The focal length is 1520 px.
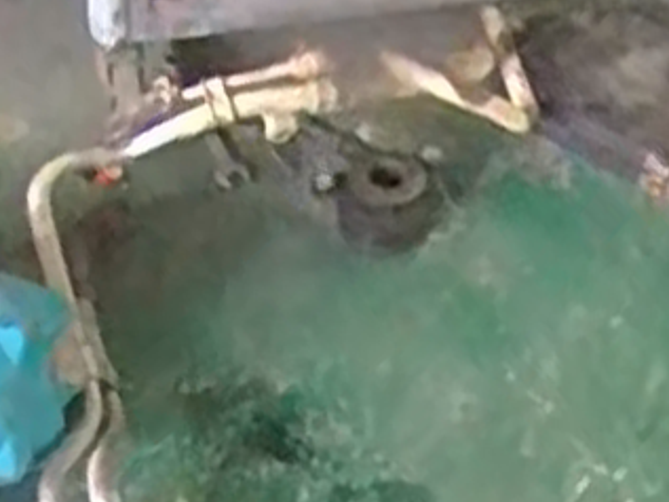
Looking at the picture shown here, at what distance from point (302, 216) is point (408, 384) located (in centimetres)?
16.2

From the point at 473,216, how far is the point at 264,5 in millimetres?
228

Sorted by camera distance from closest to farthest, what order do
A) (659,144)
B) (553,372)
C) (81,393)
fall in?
(81,393)
(553,372)
(659,144)

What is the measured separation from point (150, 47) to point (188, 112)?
0.324 feet

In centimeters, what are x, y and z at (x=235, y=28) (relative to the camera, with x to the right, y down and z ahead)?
(-7.7, -17.2, 117.8)

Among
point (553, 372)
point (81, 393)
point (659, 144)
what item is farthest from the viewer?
point (659, 144)

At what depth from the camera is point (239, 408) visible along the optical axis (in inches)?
41.11

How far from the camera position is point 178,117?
42.93 inches

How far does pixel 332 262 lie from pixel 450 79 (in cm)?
16.9

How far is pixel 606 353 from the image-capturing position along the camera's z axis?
109.0 cm

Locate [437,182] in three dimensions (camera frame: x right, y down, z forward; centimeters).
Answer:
(7.8, -5.2, 116.8)

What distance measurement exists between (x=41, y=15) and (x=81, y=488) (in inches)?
19.73

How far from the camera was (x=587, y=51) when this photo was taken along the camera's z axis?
51.07 inches

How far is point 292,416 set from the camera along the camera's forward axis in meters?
1.043

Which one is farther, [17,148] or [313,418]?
[17,148]

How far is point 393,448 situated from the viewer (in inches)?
40.72

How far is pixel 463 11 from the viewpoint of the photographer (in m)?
1.213

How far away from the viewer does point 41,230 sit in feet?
3.445

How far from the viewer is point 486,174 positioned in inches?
46.45

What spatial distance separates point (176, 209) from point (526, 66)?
0.303 meters

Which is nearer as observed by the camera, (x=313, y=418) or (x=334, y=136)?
(x=313, y=418)

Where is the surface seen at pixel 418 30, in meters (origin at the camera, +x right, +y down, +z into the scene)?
(0.065, -0.171, 1.197)
